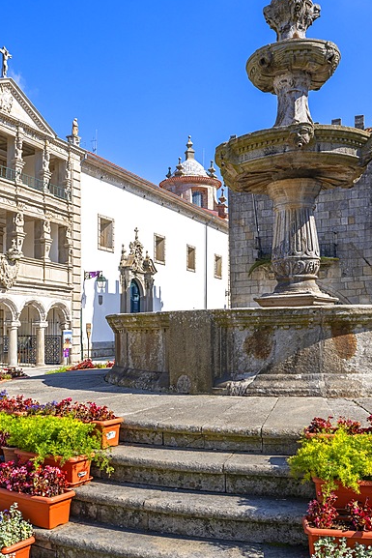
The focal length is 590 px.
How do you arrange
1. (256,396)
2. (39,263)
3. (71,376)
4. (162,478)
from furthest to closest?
1. (39,263)
2. (71,376)
3. (256,396)
4. (162,478)

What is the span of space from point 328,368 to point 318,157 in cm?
320

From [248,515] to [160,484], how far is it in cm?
100

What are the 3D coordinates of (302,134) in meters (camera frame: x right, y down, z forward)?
(1.64, -2.03, 8.29)

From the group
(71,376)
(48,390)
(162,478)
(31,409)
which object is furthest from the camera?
(71,376)

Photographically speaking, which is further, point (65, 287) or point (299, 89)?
point (65, 287)

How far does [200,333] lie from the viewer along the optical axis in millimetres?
7342

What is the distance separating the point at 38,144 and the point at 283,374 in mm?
23653

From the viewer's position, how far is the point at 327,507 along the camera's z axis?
3804mm

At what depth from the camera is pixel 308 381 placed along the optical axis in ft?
22.7

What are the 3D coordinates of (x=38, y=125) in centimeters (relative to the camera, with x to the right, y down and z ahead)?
(-725, -754, 2825)

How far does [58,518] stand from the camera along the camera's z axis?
15.0 ft

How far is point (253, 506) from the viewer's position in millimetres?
4295

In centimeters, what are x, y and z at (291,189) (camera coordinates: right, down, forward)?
(161, -139, 907)

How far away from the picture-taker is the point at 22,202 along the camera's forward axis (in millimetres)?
26678

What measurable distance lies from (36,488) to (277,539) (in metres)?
1.87

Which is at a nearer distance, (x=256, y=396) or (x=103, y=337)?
(x=256, y=396)

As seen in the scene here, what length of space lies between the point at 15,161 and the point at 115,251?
339 inches

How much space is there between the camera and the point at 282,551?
156 inches

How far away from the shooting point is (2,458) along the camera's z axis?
5.33 m

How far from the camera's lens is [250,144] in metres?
8.68

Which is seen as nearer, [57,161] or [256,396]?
[256,396]

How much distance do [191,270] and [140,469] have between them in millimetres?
37244
